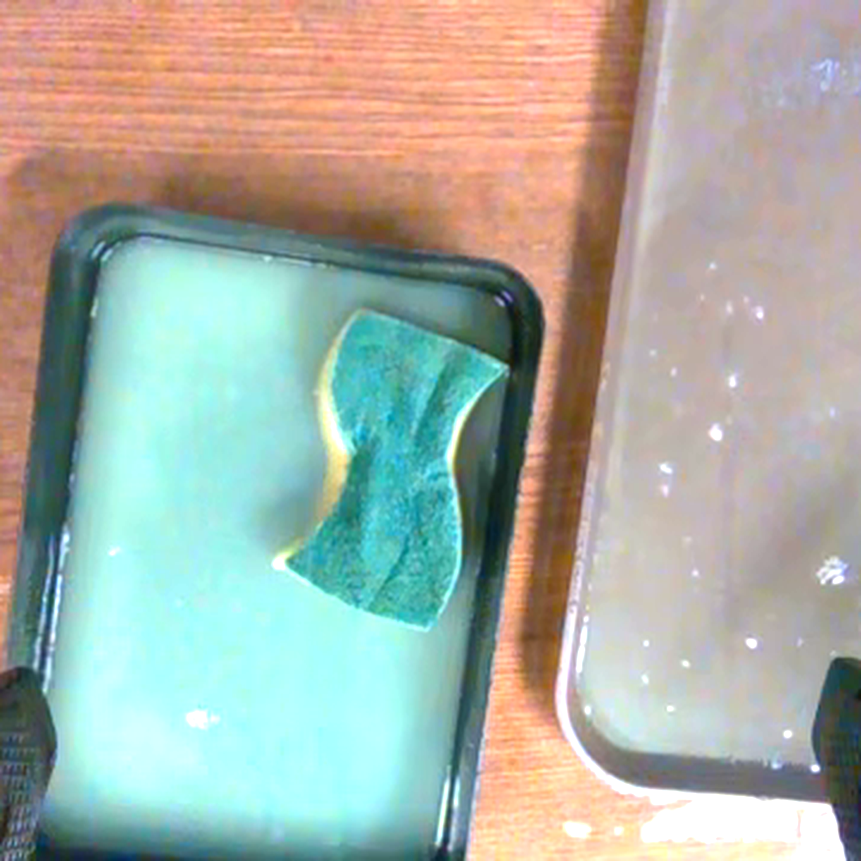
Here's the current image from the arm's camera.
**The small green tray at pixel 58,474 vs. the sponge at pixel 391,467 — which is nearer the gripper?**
The sponge

